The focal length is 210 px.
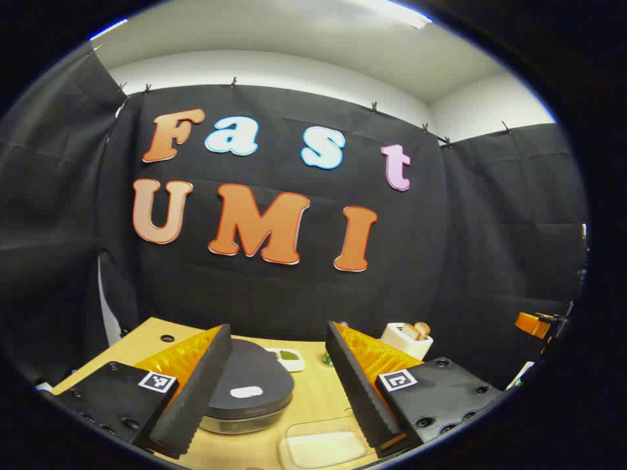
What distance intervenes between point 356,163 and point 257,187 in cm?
46.3

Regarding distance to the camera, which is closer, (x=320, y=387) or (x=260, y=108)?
(x=320, y=387)

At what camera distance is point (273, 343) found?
0.739m

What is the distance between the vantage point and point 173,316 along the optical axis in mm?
727

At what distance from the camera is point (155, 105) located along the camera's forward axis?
0.653 m

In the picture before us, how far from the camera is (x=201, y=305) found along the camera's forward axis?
746mm

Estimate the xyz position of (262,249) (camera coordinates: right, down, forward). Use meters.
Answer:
(-0.197, 0.062, 0.786)

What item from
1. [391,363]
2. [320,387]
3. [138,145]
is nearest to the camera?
[391,363]

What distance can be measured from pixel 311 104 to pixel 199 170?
0.650 meters

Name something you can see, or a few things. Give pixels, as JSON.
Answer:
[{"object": "light wooden table", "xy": [313, 398]}]

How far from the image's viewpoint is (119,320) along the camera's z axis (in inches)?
26.50

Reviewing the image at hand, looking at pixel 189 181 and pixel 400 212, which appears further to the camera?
pixel 400 212

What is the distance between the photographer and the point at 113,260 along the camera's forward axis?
675 mm

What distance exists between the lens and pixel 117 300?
0.682m

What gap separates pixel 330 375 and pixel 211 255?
67.1 cm

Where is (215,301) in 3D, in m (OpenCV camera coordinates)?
(-0.394, 0.318, 0.755)

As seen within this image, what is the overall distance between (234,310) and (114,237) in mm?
730

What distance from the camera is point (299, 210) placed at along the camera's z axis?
815 mm
